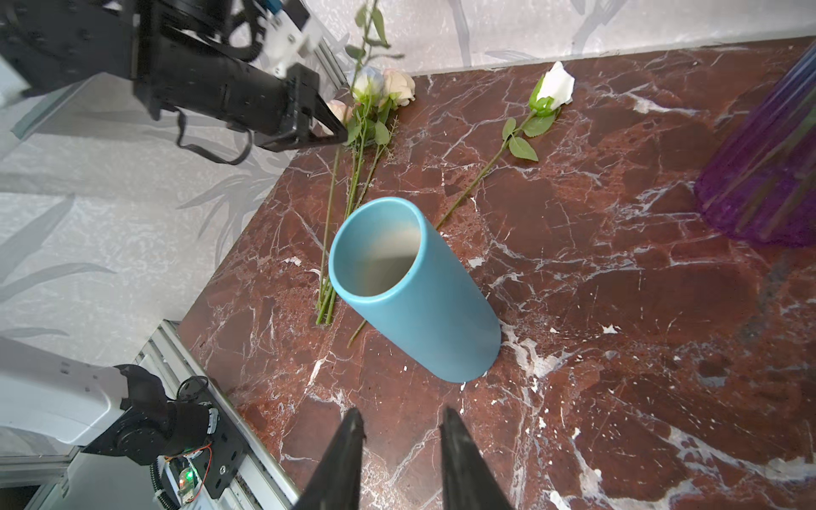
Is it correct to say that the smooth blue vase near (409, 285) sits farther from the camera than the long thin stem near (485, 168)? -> No.
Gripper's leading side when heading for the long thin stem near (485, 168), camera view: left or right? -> Right.
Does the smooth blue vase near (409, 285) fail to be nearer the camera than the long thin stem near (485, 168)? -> No.
